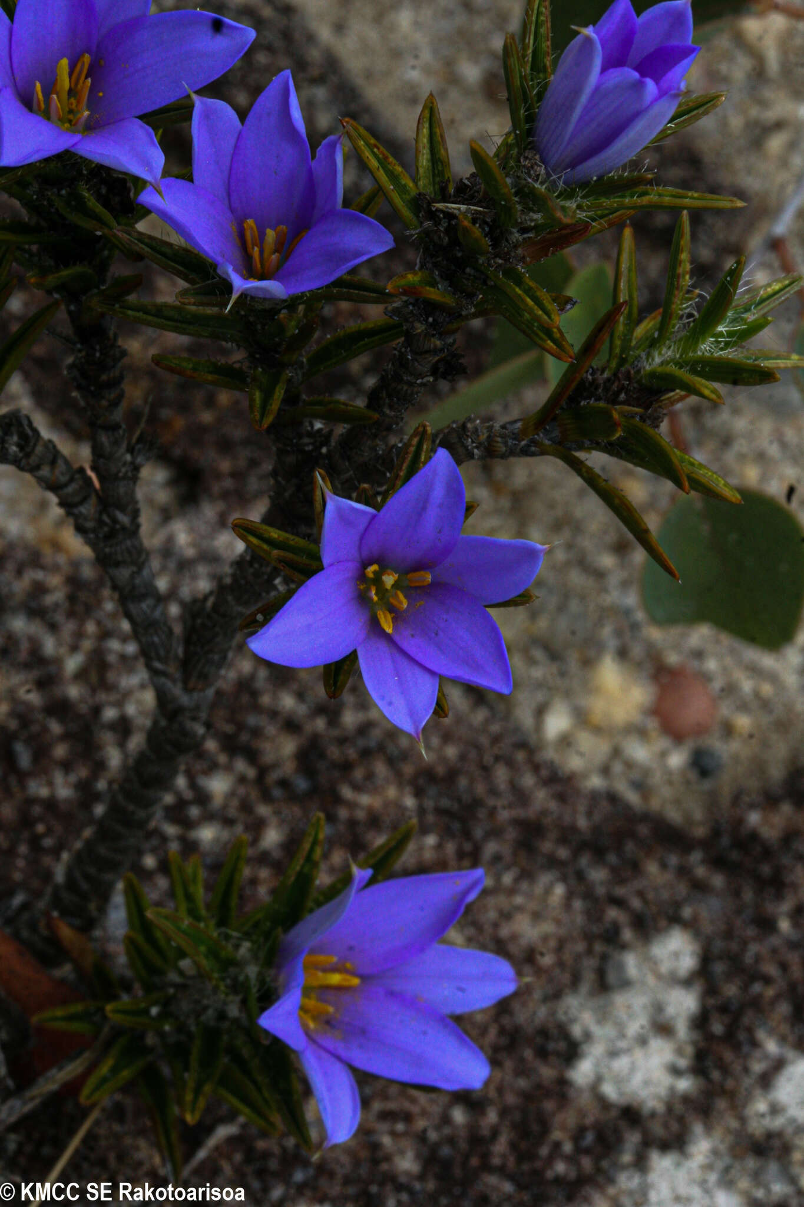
### How far does the yellow stamen cluster at (320, 982) sit from the purple petal at (400, 1039) (mm)?
Close to 14 millimetres.

### Estimate the real-world distance between the narrow pointed leaf at (625, 296) and the flower center at (66, 95). Give it in mm.
About 78 millimetres, straight-line.

### Can you estimate how wide the yellow stamen cluster at (320, 982) actually is (mm)?
About 8 millimetres.

### Any idea how wide the narrow pointed leaf at (625, 296) is (mm)?
My estimate is 3 millimetres.

### how wide would u say the purple petal at (400, 1039) is
Give it in mm.
About 12 millimetres, judging by the image.

### Determine whether the purple flower at (405, 596) is narrower than 15 millimetres.
no

### Who's closer to the camera, the yellow stamen cluster at (320, 982) or the flower center at (66, 95)?
It looks like the flower center is nearer.

